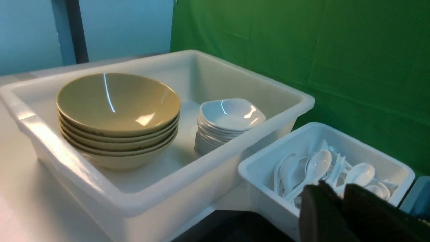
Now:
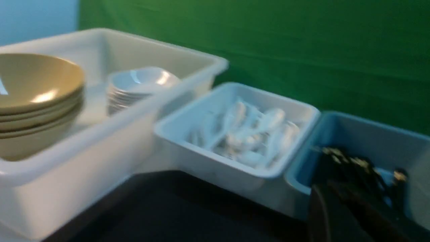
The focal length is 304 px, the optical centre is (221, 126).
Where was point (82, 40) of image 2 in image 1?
[178, 63]
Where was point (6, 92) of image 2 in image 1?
[113, 110]
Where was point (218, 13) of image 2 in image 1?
[314, 53]
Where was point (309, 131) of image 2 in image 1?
[401, 196]
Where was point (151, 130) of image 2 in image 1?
[235, 168]
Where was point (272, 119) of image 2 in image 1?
[361, 175]
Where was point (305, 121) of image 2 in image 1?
[397, 183]
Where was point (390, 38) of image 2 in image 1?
out of view
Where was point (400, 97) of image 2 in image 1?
out of view
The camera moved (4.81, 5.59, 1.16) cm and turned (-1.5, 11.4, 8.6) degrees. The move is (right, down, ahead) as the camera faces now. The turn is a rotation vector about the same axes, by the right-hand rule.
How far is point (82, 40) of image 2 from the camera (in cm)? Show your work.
Same point in image 1: (178, 63)
Lens distortion: small
Corrected for the turn = (178, 63) rotated by (1.5, -11.4, -8.6) degrees = (103, 63)
Disparity in y = 63 - 40 = 23 px
Pixels from centre = 63 - 126 = -63 px
Depth = (focal length · move down - pixels from centre · move ahead) / disparity = (304 · 5.59 - (-63) · 1.16) / 23 = (1699.36 - (-73.08)) / 23 = 1772.44 / 23 = 77.1 cm
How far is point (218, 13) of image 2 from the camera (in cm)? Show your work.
Same point in image 1: (314, 53)
Lens distortion: small
Corrected for the turn = (314, 53) rotated by (1.5, -11.4, -8.6) degrees = (239, 39)
Disparity in y = 39 - 13 = 26 px
Pixels from centre = 39 - 126 = -87 px
Depth = (focal length · move down - pixels from centre · move ahead) / disparity = (304 · 5.59 - (-87) · 1.16) / 26 = (1699.36 - (-100.92)) / 26 = 1800.28 / 26 = 69.2 cm
